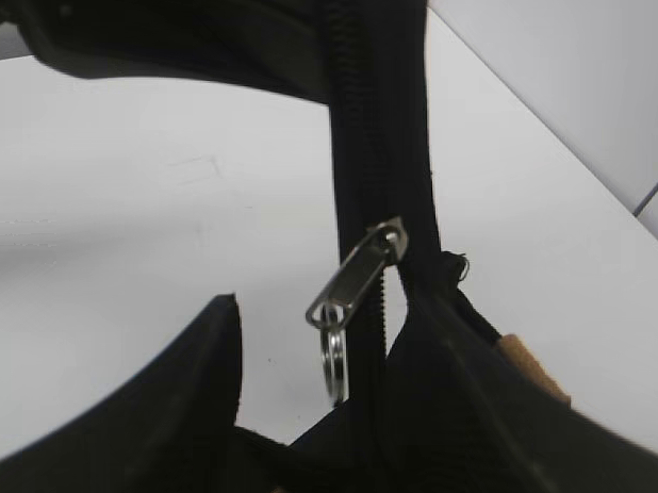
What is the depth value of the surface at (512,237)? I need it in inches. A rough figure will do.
18in.
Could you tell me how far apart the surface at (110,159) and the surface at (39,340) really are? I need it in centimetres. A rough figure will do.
20cm.
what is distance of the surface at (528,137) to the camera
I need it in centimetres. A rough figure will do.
54cm.
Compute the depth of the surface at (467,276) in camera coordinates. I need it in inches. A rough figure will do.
17in.
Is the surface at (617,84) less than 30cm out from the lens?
No.
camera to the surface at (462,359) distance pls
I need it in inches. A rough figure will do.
4in.
